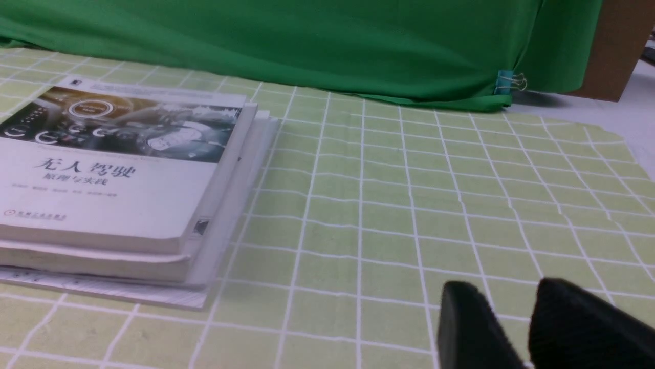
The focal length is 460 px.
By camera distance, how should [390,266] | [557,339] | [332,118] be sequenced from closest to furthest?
[557,339], [390,266], [332,118]

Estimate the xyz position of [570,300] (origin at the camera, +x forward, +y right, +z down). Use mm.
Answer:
(95, 48, 22)

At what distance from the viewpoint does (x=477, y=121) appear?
1.908 feet

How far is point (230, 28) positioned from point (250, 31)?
28 mm

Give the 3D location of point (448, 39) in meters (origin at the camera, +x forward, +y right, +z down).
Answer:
(0.572, 0.136, -0.189)

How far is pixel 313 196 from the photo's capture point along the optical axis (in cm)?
41.3

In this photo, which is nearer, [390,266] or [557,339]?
[557,339]

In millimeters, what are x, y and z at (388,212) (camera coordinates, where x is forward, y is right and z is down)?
(402, 45, 17)

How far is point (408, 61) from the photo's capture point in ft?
1.941

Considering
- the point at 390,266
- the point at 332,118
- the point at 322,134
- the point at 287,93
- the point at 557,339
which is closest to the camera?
the point at 557,339

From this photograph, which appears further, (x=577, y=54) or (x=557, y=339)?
(x=577, y=54)

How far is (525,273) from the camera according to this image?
0.354 meters

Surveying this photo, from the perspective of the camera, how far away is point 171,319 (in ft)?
0.941

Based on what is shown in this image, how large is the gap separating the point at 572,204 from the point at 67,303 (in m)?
0.422

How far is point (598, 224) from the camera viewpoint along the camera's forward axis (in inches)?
16.45

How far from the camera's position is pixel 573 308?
9.3cm

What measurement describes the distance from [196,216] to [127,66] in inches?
15.42

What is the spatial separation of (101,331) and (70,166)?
0.486ft

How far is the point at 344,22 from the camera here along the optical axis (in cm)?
57.8

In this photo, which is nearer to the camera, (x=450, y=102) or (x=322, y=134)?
(x=322, y=134)

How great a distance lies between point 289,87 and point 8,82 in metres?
0.331

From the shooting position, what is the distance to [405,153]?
495 millimetres

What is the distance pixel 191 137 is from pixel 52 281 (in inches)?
6.44
